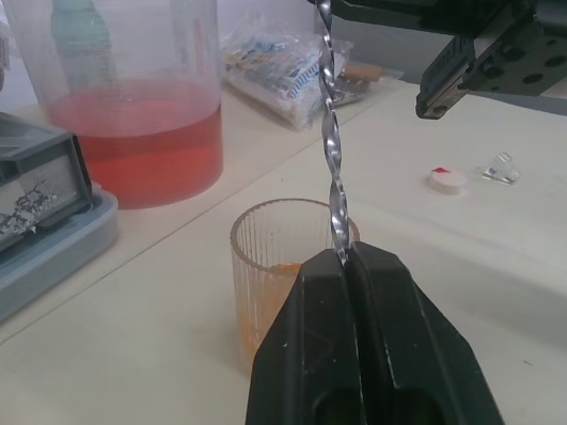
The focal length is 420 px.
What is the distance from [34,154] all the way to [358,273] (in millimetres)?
300

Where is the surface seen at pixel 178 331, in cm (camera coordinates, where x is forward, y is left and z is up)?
(28.8, 7.1, -8.1)

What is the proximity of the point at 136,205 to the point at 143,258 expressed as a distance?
2.76 inches

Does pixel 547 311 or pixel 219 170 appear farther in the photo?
pixel 219 170

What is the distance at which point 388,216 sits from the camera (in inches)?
15.63

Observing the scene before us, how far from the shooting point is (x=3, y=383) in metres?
0.256

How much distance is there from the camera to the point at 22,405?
24.4 cm

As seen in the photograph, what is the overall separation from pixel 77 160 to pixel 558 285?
0.385m

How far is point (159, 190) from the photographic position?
0.399 meters

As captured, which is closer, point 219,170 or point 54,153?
point 54,153

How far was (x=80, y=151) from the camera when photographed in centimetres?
34.0

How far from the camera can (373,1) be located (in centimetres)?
11.8

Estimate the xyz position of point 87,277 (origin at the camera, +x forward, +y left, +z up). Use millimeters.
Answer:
(331, 151, -50)

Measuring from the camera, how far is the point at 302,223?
0.255 metres

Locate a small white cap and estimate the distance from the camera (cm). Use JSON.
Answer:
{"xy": [447, 180], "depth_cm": 43.4}

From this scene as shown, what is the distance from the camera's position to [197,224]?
390mm

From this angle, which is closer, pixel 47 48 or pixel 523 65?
pixel 523 65

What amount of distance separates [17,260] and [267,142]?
30.8 cm
